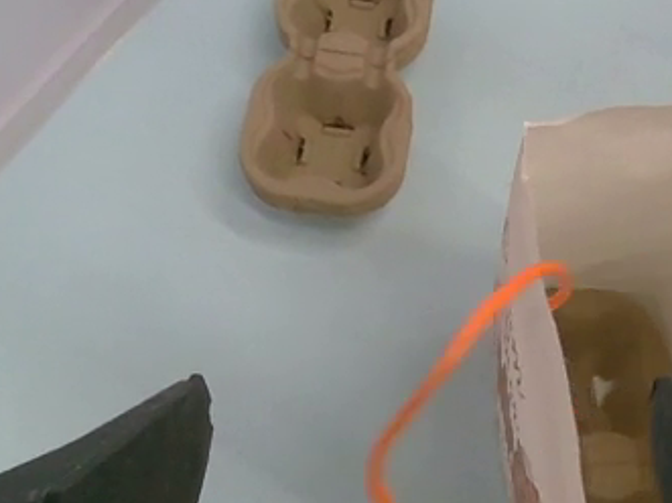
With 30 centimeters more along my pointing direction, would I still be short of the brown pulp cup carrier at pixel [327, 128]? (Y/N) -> Y.
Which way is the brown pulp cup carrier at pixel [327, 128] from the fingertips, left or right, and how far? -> 2.8 inches to the left.
